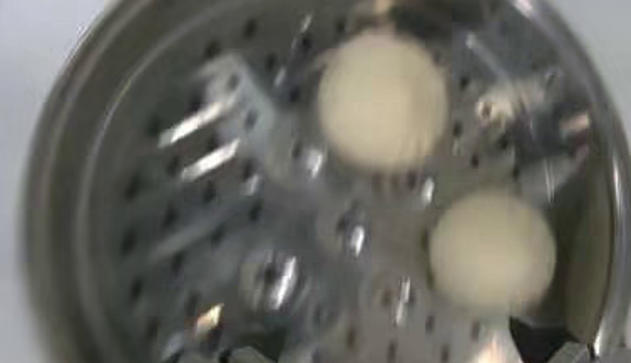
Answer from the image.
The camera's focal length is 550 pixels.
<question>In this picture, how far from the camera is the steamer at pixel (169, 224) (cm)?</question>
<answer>31.4</answer>
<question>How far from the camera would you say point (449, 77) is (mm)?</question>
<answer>347</answer>
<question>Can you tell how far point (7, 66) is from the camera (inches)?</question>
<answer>17.9</answer>
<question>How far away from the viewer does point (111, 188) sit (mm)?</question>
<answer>310</answer>
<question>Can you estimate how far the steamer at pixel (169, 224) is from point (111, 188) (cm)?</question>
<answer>3.6</answer>
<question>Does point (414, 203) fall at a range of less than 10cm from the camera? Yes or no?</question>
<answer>No</answer>
